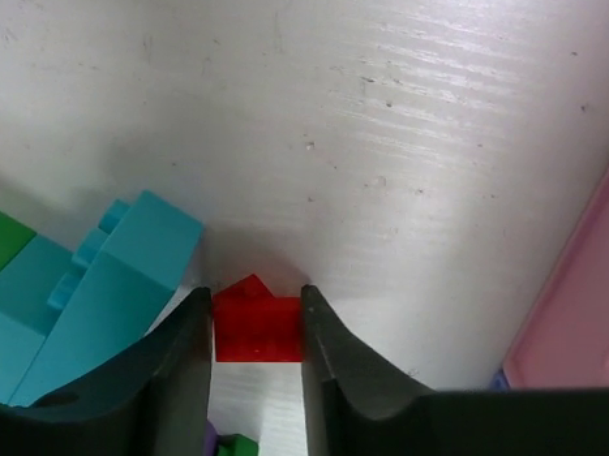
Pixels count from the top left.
depth of the spot at pixel column 562, row 299
A rough figure will do.

0.14m.

Find the real distance, not the image one, between the spot at pixel column 235, row 442 and the spot at pixel column 398, row 189. A rough figure will do.

0.11m.

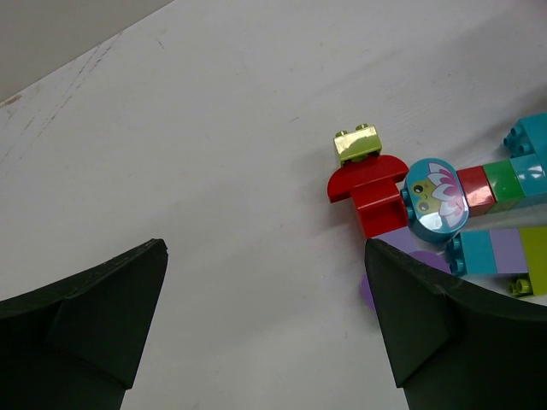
depth of the spot at pixel column 69, row 171
A rough figure will do.

0.41m.

Find the real distance, not the image one, between the spot at pixel column 69, row 171 and the spot at pixel column 411, row 156. A rough figure will do.

0.39m.

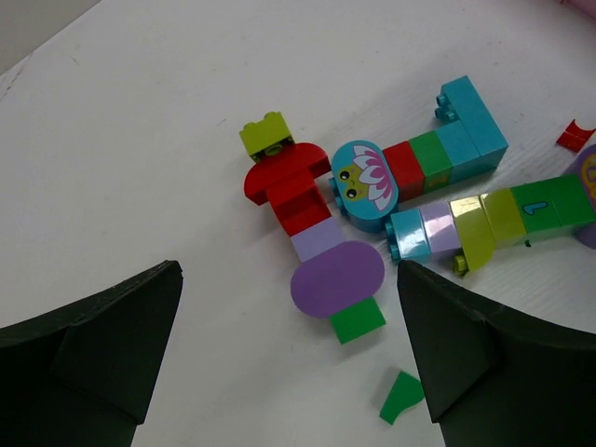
depth of the spot at pixel column 506, row 362
A rough figure will do.

0.07m.

Find the real distance, not the image one, between the spot at pixel column 243, row 106 and the spot at pixel column 85, row 128. A rough figure will do.

0.18m.

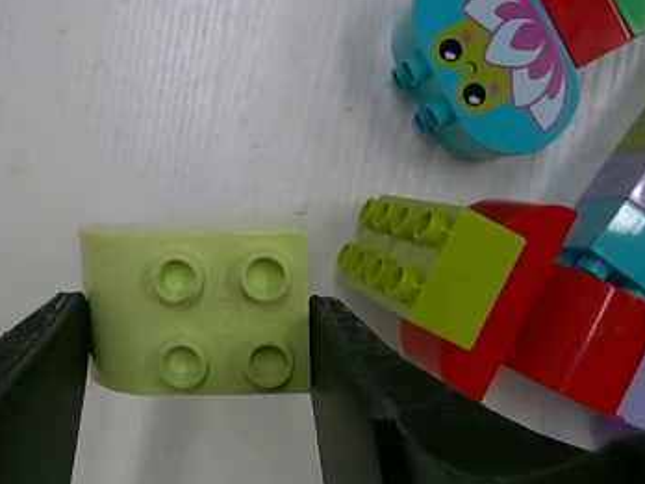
depth of the spot at pixel column 456, row 104
A rough figure will do.

0.23m.

Find the real distance, not the image one, between the spot at pixel column 408, row 407 and the spot at pixel column 412, row 89. A rough figure will do.

0.17m.

